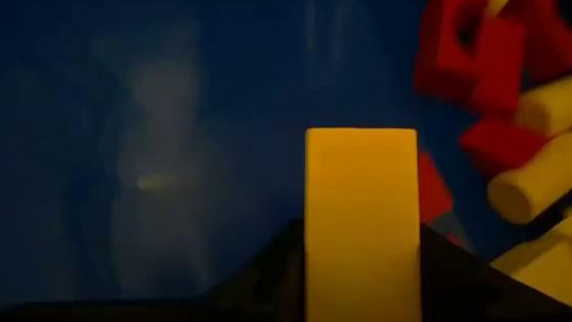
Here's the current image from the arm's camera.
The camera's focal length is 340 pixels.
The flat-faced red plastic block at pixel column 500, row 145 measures 3.3 centimetres across.
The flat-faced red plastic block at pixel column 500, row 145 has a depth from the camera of 18.4 centimetres.
